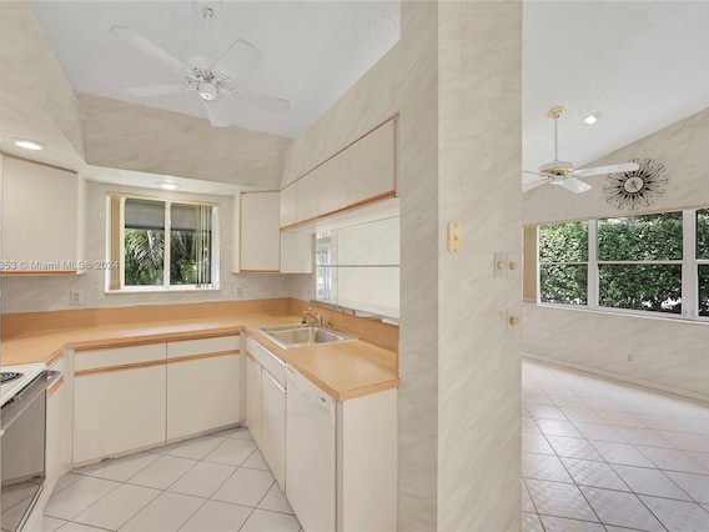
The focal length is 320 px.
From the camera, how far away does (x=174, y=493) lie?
2.01 meters

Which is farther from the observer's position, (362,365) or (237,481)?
(237,481)

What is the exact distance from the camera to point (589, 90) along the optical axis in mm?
2902

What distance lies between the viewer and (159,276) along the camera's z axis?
126 inches

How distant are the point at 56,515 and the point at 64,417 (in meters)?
0.56

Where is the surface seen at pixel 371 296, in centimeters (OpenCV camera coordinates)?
(12, 22, 230)

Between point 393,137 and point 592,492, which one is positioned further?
point 592,492

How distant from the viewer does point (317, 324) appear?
285cm

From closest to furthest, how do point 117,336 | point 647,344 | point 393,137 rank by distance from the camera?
1. point 393,137
2. point 117,336
3. point 647,344

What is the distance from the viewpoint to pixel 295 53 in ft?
6.81

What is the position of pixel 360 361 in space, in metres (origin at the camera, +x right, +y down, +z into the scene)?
(0.03, 0.54, 1.82)

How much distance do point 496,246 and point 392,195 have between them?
1.86 feet

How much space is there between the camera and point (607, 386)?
379 cm

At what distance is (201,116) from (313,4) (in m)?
1.49

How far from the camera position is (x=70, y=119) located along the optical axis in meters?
2.03

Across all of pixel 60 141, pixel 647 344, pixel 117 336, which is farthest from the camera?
pixel 647 344

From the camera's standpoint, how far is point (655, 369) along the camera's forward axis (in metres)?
3.70

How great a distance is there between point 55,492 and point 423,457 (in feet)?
7.59

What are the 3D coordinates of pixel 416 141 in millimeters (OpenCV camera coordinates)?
(275, -552, 1412)

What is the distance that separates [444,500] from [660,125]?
4.71m

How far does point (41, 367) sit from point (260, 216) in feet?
6.24

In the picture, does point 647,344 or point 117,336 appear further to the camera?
point 647,344

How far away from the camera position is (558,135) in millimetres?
3638
